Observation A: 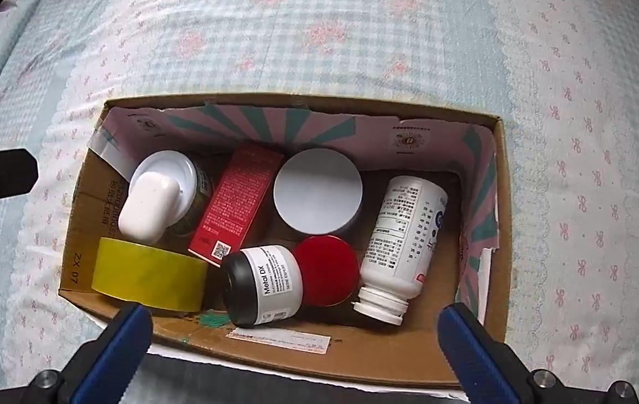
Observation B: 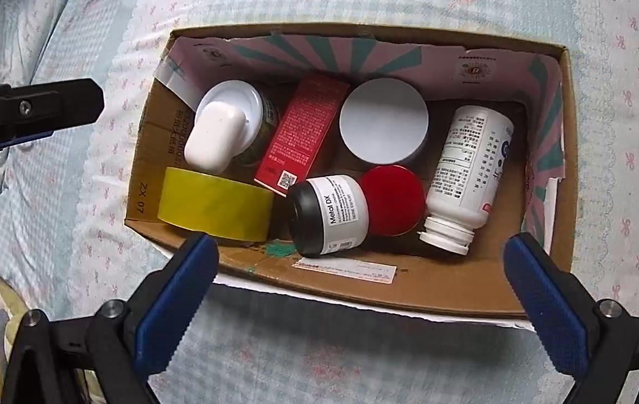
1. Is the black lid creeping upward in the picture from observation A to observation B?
Yes
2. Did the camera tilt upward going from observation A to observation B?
No
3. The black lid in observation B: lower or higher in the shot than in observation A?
Higher
